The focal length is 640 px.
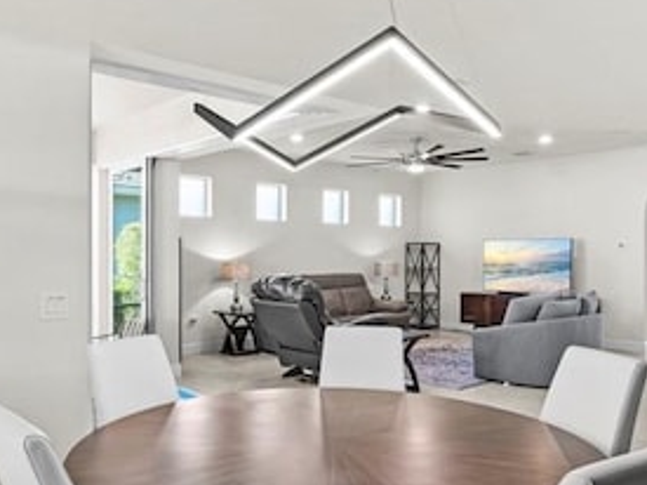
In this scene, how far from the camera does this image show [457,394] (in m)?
5.97

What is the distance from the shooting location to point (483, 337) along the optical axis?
257 inches

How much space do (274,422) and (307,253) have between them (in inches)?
299

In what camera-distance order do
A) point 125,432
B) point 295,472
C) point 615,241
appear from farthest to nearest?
1. point 615,241
2. point 125,432
3. point 295,472

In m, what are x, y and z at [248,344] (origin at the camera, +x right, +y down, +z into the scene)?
(-1.03, 1.37, 8.54)

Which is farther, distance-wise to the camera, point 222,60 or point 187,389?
point 187,389

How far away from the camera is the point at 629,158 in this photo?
28.1 feet

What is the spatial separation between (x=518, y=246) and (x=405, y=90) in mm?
5325

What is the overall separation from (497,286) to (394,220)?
2103 millimetres

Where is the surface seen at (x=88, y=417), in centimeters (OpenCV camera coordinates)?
(-108, 80, 289)

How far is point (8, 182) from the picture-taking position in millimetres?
2614

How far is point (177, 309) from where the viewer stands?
765 cm

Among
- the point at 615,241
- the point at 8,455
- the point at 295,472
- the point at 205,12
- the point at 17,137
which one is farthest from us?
the point at 615,241

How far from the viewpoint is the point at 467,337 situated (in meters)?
9.78

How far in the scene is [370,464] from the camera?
1.72m

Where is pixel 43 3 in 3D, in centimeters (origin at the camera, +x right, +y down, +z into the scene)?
(-123, -104, 274)

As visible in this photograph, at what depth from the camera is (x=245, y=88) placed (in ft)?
15.3

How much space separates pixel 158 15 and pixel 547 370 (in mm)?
4767

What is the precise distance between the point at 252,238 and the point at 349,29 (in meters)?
5.56

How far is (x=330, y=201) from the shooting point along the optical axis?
397 inches

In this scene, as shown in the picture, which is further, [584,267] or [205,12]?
[584,267]

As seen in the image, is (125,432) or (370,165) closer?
(125,432)

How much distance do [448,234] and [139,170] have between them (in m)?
5.41
